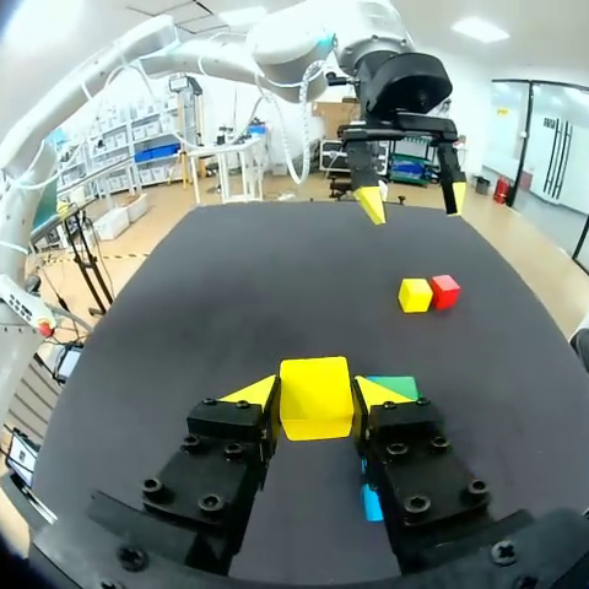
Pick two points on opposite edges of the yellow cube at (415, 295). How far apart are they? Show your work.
Actual size: about 4.1 cm
Opposite edges: (415, 279), (415, 312)
Size in the image = 312 - 279 = 33 px
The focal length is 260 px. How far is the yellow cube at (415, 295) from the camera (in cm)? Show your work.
Distance = focal length * actual size / size in the image = 260 * 4.1 / 33 = 32.3 cm
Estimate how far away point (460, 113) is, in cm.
336.2
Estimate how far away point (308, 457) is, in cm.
17.0
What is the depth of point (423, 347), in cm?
26.3
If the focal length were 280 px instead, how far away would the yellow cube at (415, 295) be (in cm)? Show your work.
Distance = focal length * actual size / size in the image = 280 * 4.1 / 33 = 34.8 cm
